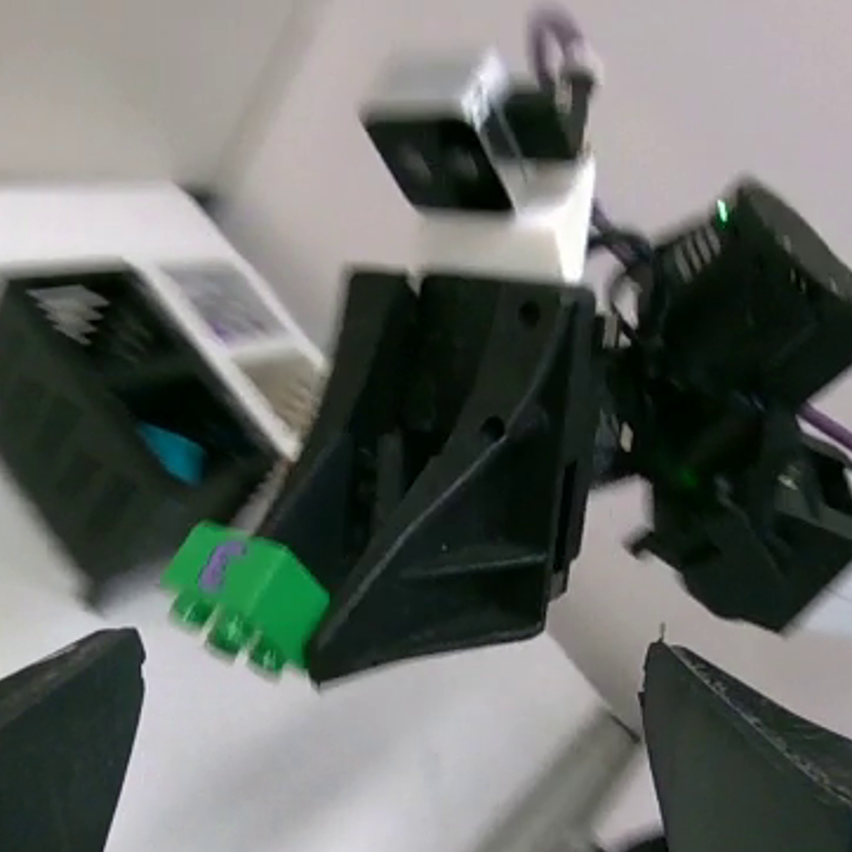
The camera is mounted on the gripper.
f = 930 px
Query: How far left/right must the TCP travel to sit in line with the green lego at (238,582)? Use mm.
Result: left 38 millimeters
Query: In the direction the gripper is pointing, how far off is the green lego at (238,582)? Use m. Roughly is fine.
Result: about 0.05 meters
